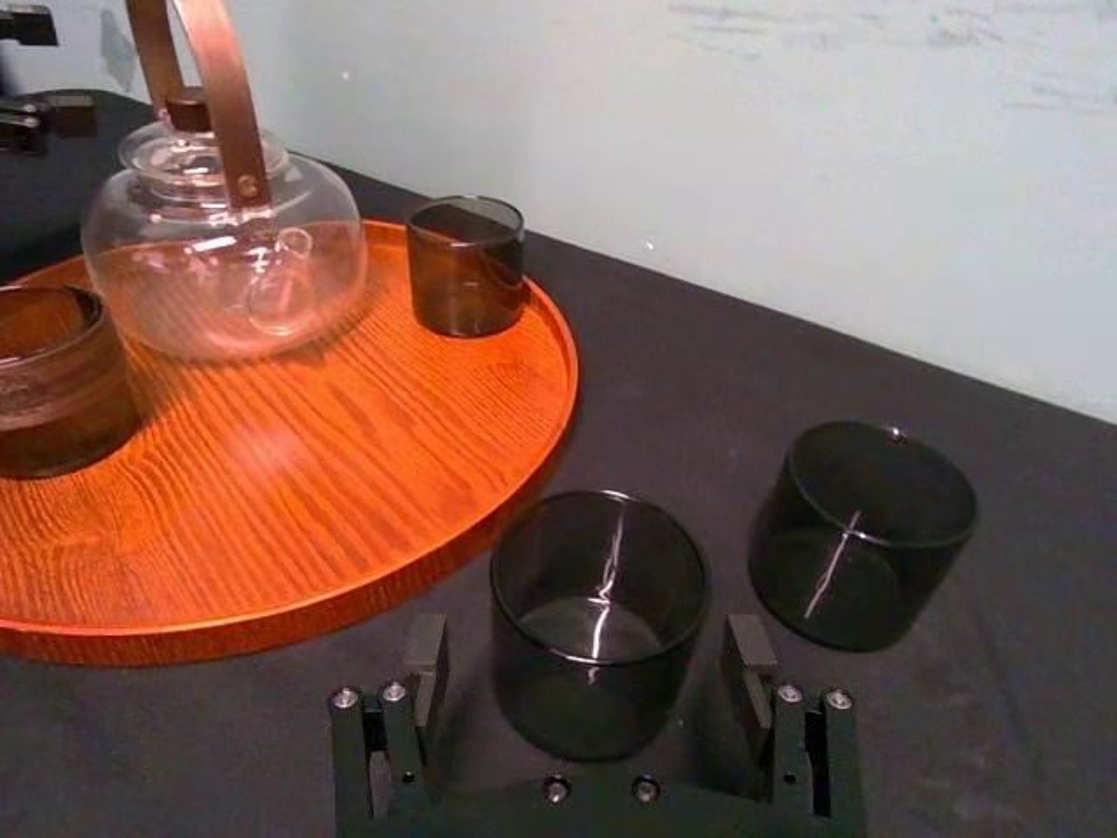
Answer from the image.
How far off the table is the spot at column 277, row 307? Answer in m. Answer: about 0.042 m
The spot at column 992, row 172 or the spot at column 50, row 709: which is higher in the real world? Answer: the spot at column 992, row 172
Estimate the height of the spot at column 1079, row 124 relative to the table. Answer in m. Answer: about 0.136 m
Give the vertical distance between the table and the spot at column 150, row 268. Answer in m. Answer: about 0.060 m
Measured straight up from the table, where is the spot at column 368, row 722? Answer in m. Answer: about 0.083 m
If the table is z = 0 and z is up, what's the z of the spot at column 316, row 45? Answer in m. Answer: about 0.093 m
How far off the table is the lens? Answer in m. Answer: about 0.216 m
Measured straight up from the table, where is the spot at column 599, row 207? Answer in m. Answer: about 0.028 m
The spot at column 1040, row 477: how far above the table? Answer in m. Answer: about 0.000 m
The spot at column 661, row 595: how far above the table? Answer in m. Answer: about 0.023 m
